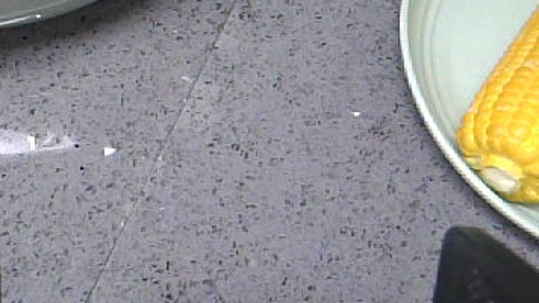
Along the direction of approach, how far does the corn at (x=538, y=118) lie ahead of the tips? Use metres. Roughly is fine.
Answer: 0.16 m
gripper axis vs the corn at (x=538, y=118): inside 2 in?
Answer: no
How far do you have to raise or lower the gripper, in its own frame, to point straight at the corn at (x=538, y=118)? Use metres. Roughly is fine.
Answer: down: 0.04 m
